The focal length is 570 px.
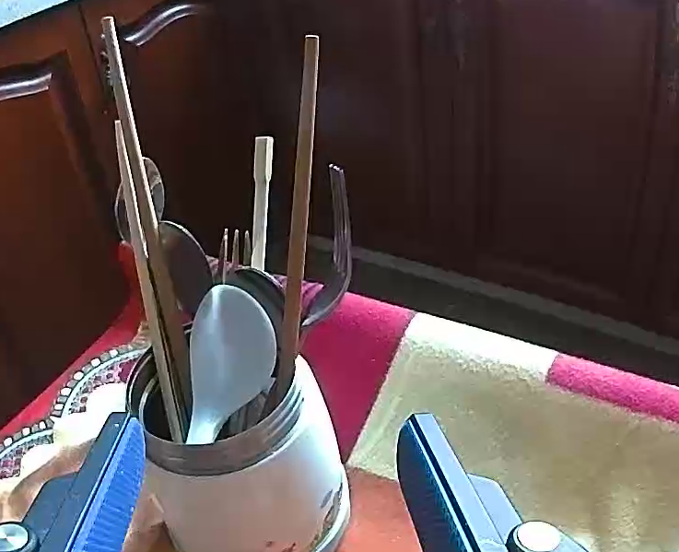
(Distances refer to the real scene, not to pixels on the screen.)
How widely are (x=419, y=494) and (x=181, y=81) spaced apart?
0.983 m

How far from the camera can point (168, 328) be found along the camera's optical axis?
0.859 feet

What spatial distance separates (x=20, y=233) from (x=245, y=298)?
2.196 feet

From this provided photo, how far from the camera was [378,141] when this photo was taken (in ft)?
3.597

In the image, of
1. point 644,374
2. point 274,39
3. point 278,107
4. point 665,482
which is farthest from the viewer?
point 278,107

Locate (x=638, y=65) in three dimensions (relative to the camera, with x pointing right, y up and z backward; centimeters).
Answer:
(46.9, 31.7, -74.6)

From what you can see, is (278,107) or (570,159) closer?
(570,159)

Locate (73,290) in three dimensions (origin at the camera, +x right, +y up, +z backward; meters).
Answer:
(-0.437, -0.024, -0.867)

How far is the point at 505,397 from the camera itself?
1.057 ft

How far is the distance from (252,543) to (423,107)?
891 mm

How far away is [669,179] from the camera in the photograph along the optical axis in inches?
32.17

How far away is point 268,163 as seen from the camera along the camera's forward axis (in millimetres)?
263

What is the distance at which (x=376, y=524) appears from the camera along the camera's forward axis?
30.8 centimetres

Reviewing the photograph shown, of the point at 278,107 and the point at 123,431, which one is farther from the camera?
the point at 278,107

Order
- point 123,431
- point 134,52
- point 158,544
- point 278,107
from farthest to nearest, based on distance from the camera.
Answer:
point 278,107, point 134,52, point 158,544, point 123,431

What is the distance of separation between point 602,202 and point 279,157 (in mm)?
690

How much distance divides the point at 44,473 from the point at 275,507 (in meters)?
0.217

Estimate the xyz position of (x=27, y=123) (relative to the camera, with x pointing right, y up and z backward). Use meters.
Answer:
(-0.443, 0.225, -0.708)

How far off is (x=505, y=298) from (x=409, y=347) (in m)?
0.868

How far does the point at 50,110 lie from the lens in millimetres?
736

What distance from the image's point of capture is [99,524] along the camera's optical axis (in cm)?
8.6

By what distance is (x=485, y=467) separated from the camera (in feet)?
1.026
